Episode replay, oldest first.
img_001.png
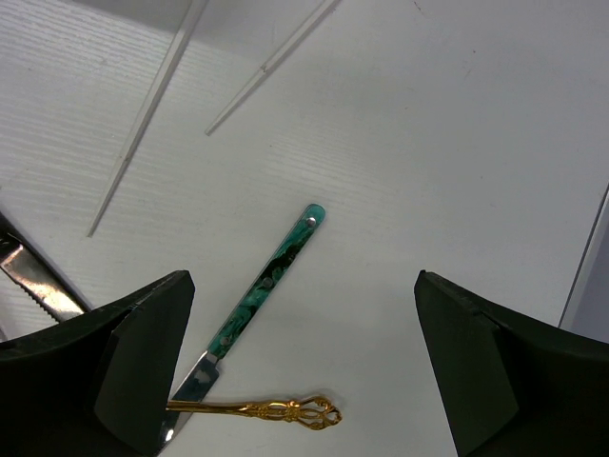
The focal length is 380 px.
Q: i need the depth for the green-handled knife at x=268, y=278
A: From where the picture was taken, the green-handled knife at x=268, y=278 is about 235 mm away.
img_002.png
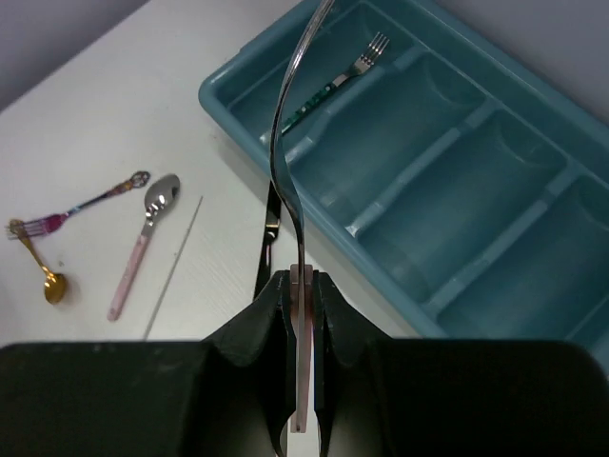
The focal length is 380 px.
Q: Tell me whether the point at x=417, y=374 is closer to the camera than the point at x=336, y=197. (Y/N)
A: Y.
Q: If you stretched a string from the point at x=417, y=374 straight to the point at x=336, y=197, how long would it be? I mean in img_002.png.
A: The point at x=417, y=374 and the point at x=336, y=197 are 457 mm apart.
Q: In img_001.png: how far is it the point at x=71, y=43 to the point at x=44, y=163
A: The real-world distance between the point at x=71, y=43 and the point at x=44, y=163 is approximately 67 mm.
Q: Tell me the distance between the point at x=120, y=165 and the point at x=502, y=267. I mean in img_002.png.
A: The point at x=120, y=165 and the point at x=502, y=267 are 531 mm apart.
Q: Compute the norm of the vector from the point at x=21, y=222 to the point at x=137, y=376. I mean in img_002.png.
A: Measured in 3D, the distance from the point at x=21, y=222 to the point at x=137, y=376 is 636 mm.
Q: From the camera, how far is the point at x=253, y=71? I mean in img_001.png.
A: The range from the camera to the point at x=253, y=71 is 220 mm.
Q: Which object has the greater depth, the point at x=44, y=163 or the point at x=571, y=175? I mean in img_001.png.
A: Between the point at x=44, y=163 and the point at x=571, y=175, the object deeper in the scene is the point at x=571, y=175.
